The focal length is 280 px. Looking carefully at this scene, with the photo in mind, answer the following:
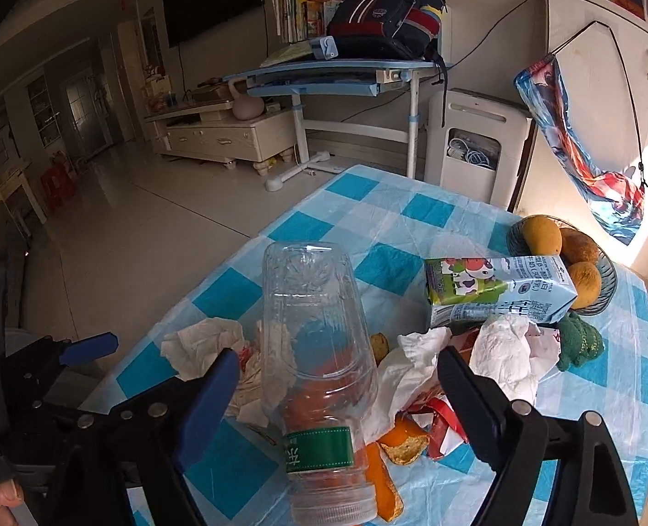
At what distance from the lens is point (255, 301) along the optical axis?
0.835 feet

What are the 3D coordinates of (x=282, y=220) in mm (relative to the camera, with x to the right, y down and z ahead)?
(-51, -52, 340)

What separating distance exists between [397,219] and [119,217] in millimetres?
1814

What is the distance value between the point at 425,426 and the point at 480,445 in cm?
9.5

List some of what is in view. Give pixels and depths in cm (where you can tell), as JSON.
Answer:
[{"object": "clear plastic bottle", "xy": [315, 336]}, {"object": "milk carton", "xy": [497, 290], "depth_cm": 16.6}, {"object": "red wrapper", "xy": [443, 423], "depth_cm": 11.3}, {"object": "orange peel", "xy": [402, 441], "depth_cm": 14.1}, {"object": "fruit bowl", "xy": [608, 285]}]

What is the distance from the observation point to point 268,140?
133.3 cm

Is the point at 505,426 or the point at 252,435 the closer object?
the point at 505,426

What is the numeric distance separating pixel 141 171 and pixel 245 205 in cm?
151.6

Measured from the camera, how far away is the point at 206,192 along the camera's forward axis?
1.418 metres

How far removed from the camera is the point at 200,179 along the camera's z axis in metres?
1.576

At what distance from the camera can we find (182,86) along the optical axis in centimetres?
197.4

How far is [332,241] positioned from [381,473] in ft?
0.756

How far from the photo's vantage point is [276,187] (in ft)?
4.320

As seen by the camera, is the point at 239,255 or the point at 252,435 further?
the point at 239,255

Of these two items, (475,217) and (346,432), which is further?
(475,217)

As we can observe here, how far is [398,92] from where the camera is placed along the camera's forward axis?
1.058m

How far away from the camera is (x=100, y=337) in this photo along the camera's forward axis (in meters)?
0.174

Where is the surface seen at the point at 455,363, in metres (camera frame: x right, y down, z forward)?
(0.047, 0.036, 0.089)
